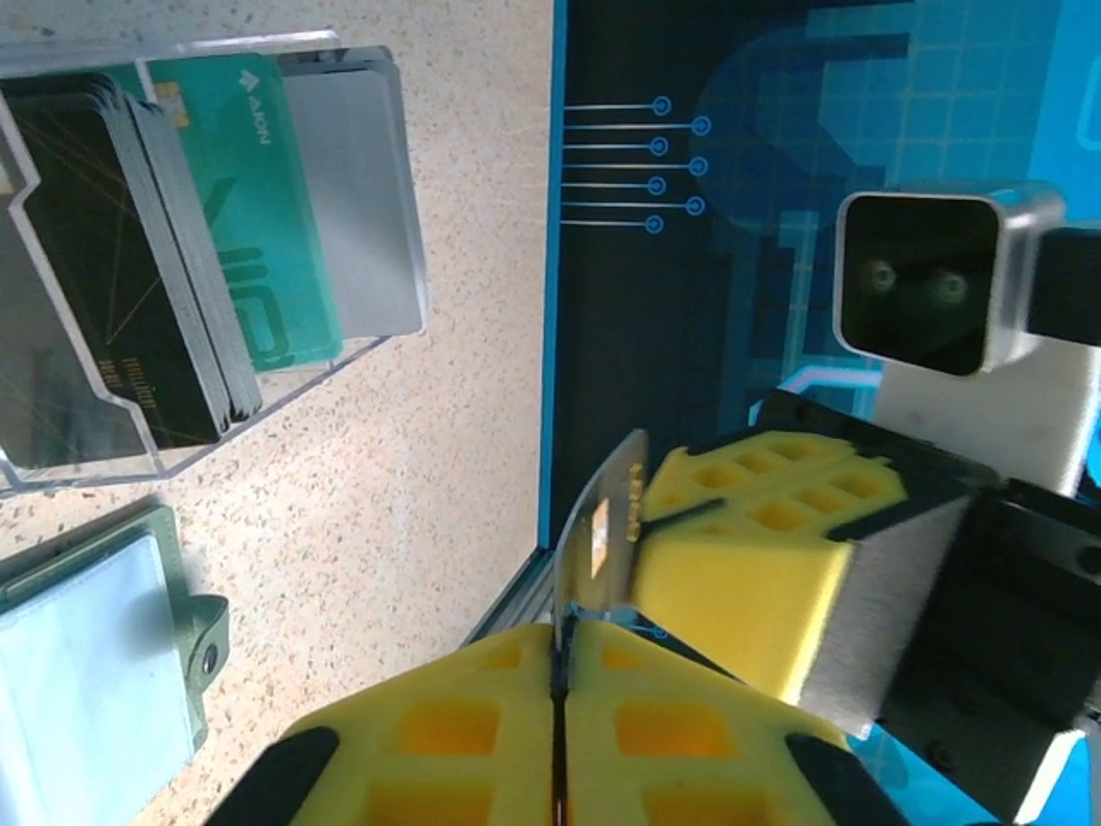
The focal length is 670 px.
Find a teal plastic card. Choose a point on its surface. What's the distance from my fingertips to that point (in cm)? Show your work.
Where the fingertips would meet: pixel (559, 658), depth ≈ 9.3 cm
Teal plastic card: pixel (227, 102), depth ≈ 17.7 cm
Forward = object depth - fingertip depth = 17.7 - 9.3 = 8.4 cm
Right of the fingertips ≈ -8.8 cm
Down from the fingertips ≈ -11.7 cm
Straight-line distance = √(forward² + right² + down²) = √(8.4² + (-8.8)² + (-11.7)²) = 16.9 cm
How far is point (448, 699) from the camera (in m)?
0.070
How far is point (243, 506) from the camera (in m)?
0.277
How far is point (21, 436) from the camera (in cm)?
17.3
